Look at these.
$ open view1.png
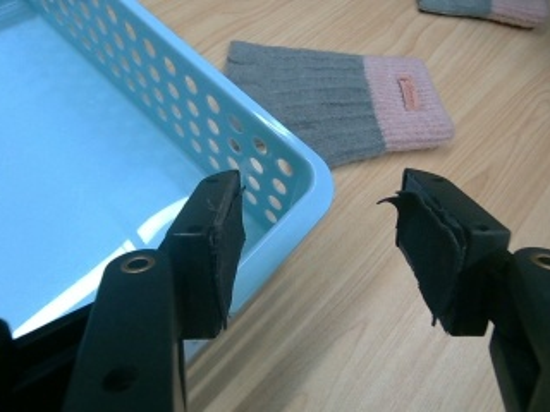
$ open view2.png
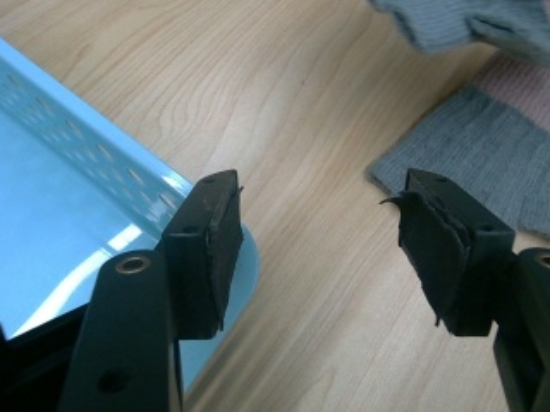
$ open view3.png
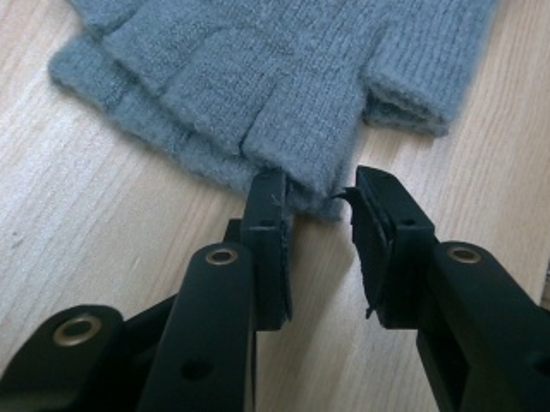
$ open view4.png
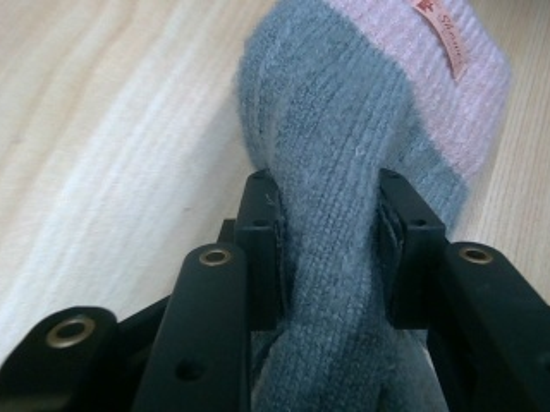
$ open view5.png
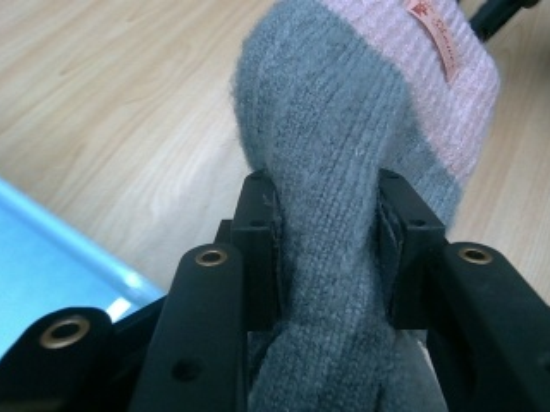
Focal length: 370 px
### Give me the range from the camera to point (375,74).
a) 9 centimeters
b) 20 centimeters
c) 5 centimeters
a

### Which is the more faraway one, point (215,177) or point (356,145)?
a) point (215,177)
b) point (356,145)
a

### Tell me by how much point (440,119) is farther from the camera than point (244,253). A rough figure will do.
3 centimeters.

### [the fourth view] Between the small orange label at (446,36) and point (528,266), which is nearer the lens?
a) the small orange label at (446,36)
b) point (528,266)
a

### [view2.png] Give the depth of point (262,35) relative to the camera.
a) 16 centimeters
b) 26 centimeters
b

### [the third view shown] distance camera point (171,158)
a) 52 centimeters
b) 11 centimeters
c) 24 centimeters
b

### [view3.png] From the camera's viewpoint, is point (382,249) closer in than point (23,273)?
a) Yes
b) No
a

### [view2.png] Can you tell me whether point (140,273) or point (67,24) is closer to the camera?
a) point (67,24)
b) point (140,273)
b

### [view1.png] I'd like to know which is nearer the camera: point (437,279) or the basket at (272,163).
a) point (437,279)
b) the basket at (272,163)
a

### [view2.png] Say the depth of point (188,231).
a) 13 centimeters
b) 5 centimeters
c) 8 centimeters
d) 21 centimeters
c

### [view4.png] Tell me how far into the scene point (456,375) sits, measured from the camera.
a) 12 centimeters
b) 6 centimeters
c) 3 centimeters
b

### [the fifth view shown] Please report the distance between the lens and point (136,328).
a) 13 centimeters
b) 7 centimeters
b

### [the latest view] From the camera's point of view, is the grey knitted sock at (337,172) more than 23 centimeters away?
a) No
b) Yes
a

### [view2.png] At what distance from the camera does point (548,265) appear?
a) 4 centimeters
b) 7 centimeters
b

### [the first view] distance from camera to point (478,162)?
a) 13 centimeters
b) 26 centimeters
b

